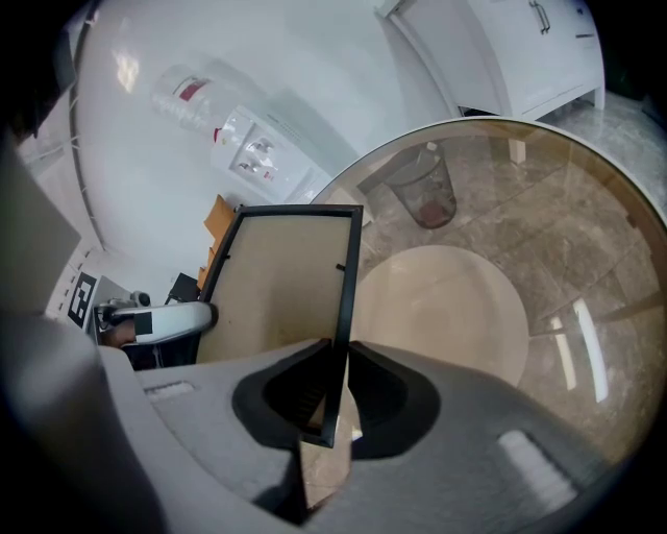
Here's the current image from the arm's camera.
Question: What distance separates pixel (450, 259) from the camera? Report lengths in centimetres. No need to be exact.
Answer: The camera sees pixel (450, 259) at a depth of 32 centimetres.

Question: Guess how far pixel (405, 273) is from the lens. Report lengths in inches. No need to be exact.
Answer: The distance from the camera to pixel (405, 273) is 16 inches.

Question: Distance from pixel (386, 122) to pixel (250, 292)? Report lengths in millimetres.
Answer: In the real scene, pixel (250, 292) and pixel (386, 122) are separated by 1046 millimetres, point to point.

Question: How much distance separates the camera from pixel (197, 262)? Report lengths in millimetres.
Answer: The depth of pixel (197, 262) is 1591 millimetres.

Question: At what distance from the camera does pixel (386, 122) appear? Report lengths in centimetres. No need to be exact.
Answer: The range from the camera to pixel (386, 122) is 69 centimetres.

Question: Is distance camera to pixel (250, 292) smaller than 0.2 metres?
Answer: yep

